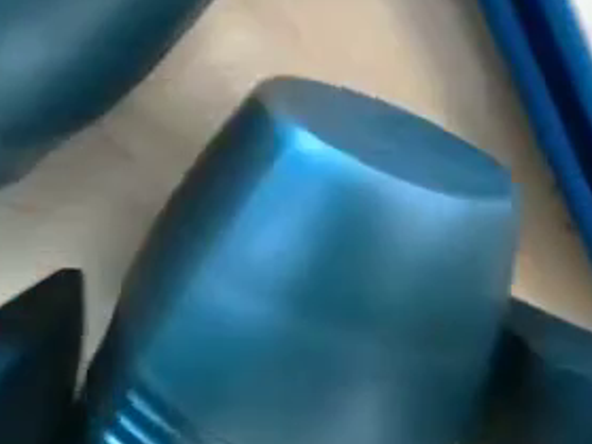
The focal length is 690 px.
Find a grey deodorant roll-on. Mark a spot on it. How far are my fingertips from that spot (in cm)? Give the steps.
Where the fingertips would meet: at (270, 306), depth ≈ 10.9 cm
Grey deodorant roll-on: at (287, 374), depth ≈ 6.8 cm
Forward = object depth - fingertip depth = 6.8 - 10.9 = -4.1 cm
Right of the fingertips ≈ -0.2 cm
Down from the fingertips ≈ 0.0 cm
Distance = √(forward² + right² + down²) = √((-4.1)² + (-0.2)² + 0.0²) = 4.1 cm
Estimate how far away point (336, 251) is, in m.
0.066
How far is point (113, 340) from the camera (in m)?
0.079
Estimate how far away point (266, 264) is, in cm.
6.7
